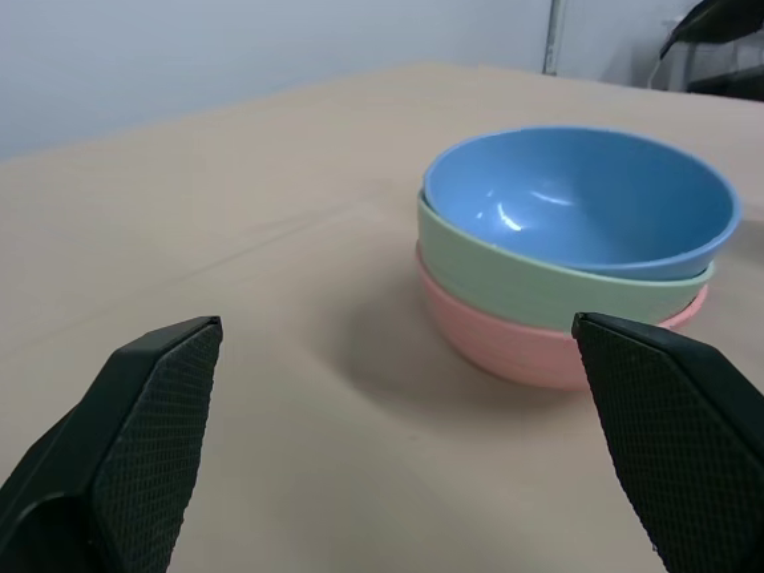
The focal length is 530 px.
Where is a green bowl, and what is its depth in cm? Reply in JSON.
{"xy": [514, 287], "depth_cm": 21.0}
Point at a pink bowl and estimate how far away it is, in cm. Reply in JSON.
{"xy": [524, 344], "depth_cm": 22.3}
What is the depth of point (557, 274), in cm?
19.9
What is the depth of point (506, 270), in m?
0.208
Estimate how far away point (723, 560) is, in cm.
6.3
